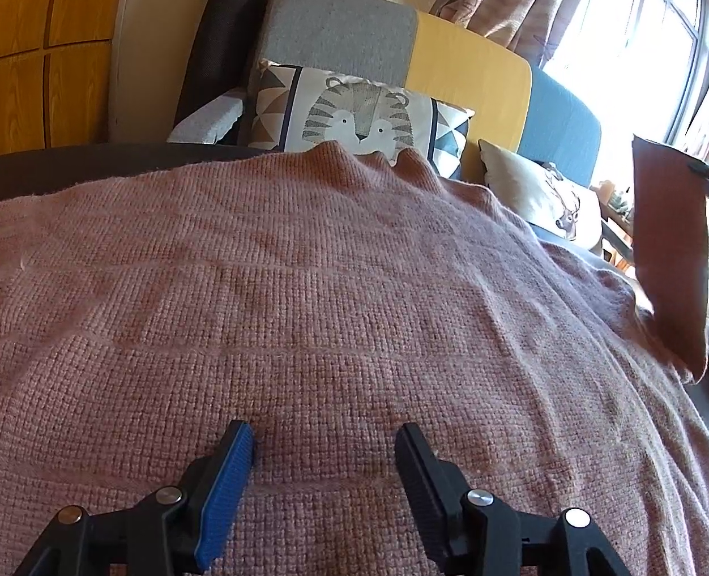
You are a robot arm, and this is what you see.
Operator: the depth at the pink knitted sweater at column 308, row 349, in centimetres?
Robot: Somewhere near 14.4 centimetres.
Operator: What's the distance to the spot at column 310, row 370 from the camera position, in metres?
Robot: Roughly 0.135 metres.
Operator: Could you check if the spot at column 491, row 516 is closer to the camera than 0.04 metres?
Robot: no
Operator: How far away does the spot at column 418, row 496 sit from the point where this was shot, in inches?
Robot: Its depth is about 3.1 inches.
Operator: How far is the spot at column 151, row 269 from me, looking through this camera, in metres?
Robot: Around 0.157 metres.
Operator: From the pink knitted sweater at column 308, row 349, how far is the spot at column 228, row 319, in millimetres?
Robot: The distance is about 38 millimetres.
